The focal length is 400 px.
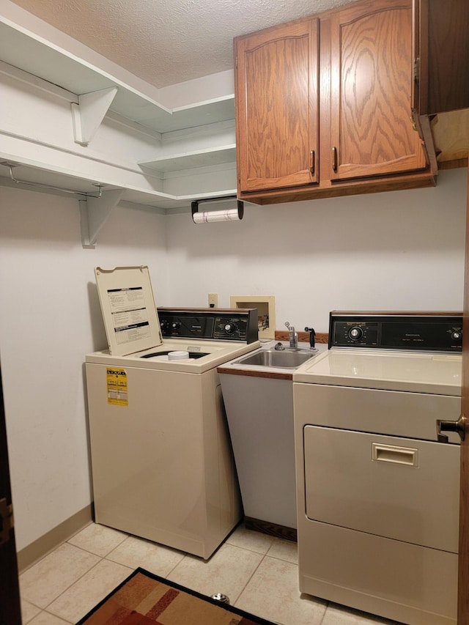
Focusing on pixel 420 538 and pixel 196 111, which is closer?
pixel 420 538

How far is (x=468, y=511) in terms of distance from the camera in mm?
820

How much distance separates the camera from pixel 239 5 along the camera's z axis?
1802 millimetres

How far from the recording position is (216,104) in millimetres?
2166

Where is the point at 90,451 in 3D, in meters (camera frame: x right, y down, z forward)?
(-0.78, 0.76, 2.17)

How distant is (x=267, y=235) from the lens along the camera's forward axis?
2.44 metres

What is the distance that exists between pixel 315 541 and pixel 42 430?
4.38 ft

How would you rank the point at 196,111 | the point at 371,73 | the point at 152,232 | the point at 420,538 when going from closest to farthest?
the point at 420,538 → the point at 371,73 → the point at 196,111 → the point at 152,232

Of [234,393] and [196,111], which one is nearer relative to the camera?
[234,393]

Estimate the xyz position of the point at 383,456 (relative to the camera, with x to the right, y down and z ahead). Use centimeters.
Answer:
(54, 52, 145)

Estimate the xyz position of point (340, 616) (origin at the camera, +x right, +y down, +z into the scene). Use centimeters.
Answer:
(41, 119, 157)

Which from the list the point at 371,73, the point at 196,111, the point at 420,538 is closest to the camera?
the point at 420,538

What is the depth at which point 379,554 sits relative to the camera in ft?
4.88

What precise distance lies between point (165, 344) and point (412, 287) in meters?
1.41

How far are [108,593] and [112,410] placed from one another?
775 mm

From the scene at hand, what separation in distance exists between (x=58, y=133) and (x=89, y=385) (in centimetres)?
126

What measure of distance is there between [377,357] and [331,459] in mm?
525

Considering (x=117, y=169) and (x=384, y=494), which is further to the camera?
(x=117, y=169)

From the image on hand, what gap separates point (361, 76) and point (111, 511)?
2.44 metres

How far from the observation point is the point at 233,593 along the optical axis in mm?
1684

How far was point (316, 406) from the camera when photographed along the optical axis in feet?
5.00

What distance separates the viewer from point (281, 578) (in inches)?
69.6

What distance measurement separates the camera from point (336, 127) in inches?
72.6
